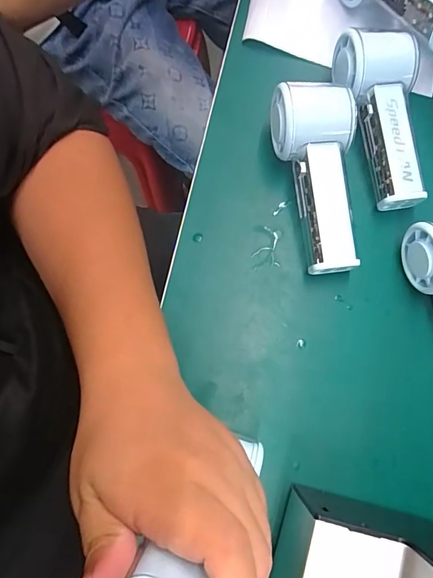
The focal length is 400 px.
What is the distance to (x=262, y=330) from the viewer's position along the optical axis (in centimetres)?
31.7

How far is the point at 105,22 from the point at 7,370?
0.455m

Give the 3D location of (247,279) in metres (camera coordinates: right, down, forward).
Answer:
(0.028, -0.008, 0.325)

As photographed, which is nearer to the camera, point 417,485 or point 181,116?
point 417,485

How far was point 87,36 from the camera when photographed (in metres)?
0.553

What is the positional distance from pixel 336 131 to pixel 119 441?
274 millimetres

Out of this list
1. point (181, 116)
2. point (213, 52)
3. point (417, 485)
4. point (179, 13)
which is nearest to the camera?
point (417, 485)

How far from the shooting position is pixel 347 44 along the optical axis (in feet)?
1.055

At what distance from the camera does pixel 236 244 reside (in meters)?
0.331

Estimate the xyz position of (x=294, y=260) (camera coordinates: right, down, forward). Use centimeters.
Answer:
(6.9, -2.4, 32.8)

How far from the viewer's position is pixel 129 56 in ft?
1.780

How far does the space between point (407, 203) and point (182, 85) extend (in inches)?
14.11

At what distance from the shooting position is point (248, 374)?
310 millimetres

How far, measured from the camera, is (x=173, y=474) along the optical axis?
0.562 feet

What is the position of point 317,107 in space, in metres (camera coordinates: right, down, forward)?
(0.084, -0.147, 0.313)

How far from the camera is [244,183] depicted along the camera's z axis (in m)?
0.354

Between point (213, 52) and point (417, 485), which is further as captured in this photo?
point (213, 52)

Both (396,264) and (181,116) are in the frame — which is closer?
(396,264)

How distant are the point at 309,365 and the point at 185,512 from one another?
181mm

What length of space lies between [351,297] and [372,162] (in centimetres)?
12.1

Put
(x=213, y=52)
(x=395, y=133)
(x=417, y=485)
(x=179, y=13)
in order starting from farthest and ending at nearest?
(x=213, y=52), (x=179, y=13), (x=395, y=133), (x=417, y=485)

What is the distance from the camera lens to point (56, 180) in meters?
0.285

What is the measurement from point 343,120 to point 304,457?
0.879ft
